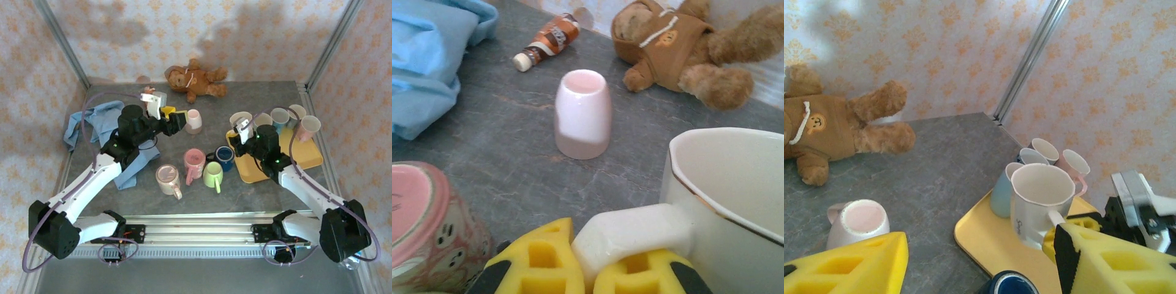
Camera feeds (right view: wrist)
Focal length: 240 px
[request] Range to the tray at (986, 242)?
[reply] The camera is 46.3 centimetres from the tray at (986, 242).
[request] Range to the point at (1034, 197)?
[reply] The camera is 34.9 centimetres from the point at (1034, 197).
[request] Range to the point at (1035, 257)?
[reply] The camera is 48.0 centimetres from the point at (1035, 257).
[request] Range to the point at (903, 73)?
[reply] The camera is 56.1 centimetres from the point at (903, 73).
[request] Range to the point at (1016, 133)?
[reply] The camera is 91.0 centimetres from the point at (1016, 133).
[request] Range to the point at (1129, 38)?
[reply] The camera is 61.0 centimetres from the point at (1129, 38).
